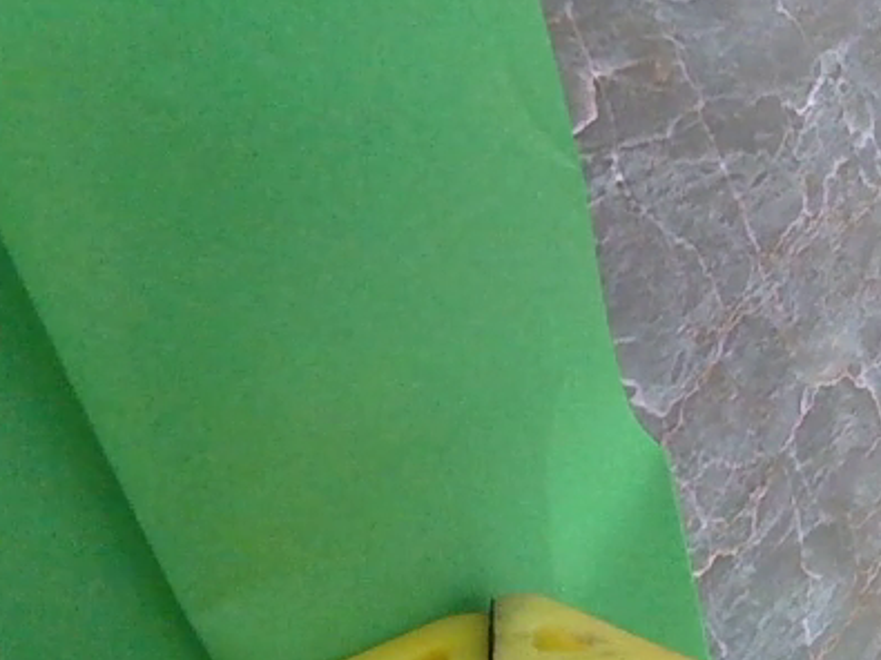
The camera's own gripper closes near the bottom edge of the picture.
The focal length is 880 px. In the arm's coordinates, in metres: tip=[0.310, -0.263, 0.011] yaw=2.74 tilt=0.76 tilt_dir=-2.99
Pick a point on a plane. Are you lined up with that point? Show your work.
Plane: at (235, 228)
Going straight down, the gripper lands at: (496, 639)
Gap right in the image ≈ -0.029 m
Gap up in the image ≈ 0.043 m
Image right, in the arm's axes = (cos(yaw), sin(yaw)) = (cos(2.74), sin(2.74)) = (-0.920, 0.391)
Image up, in the arm's axes = (-sin(yaw), cos(yaw)) = (-0.391, -0.920)
Move = gap right × image right + gap up × image up = -0.029 × (-0.920, 0.391) + 0.043 × (-0.391, -0.920) = (0.010, -0.051) m
New position = tip + move = (0.310, -0.263) + (0.010, -0.051) = (0.320, -0.314) m
Length of the move = √(0.010² + (-0.051)²) = 0.052 m
Lined up (within 0.02 m)? 0.052 ≥ 0.02, so no
